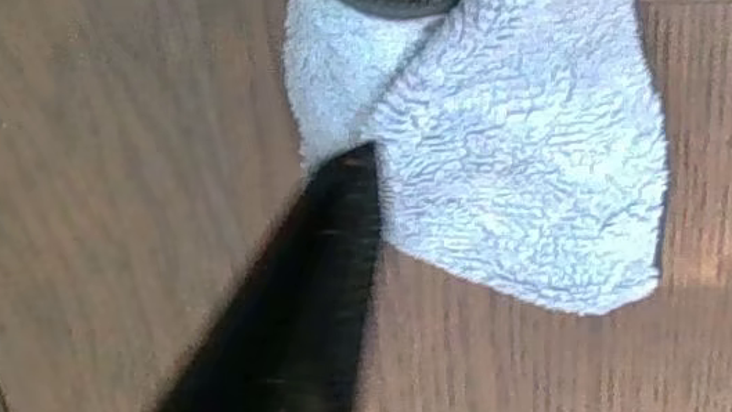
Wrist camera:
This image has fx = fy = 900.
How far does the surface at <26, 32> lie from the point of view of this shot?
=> 31.6 centimetres.
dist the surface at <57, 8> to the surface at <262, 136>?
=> About 7.5 centimetres.
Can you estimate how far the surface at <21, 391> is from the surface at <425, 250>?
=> It comes to 19.8 centimetres.
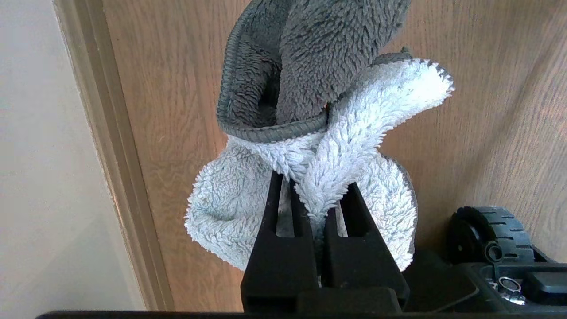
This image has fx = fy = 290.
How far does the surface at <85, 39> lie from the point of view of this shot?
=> 36.8 centimetres.
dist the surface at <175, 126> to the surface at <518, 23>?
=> About 53.6 centimetres.
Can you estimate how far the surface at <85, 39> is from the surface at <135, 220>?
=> It comes to 28.1 centimetres.
